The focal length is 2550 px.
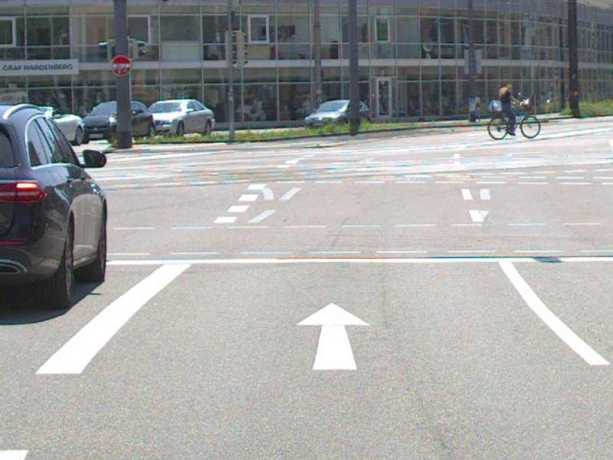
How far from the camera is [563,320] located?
701 inches

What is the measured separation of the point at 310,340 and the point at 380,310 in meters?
2.36

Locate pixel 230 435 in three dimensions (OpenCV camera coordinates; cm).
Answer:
(-34, 93, 1173)

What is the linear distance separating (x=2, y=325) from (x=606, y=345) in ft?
13.9

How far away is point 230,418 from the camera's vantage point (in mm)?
12385

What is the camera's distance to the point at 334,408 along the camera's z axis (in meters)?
12.7

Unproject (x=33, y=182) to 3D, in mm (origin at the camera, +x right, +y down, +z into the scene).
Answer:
(-1882, -328, 17755)

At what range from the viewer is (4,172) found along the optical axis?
1794 cm

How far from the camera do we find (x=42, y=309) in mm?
18774

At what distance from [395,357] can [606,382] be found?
1.84m

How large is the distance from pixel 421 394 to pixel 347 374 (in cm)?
111

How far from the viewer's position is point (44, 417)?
12.4 metres

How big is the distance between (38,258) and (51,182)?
1.92 ft

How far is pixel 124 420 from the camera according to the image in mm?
12249

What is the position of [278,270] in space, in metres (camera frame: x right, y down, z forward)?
(-0.25, 0.36, 23.26)

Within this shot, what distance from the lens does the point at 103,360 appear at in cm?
1514

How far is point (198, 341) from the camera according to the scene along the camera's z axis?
53.3 ft
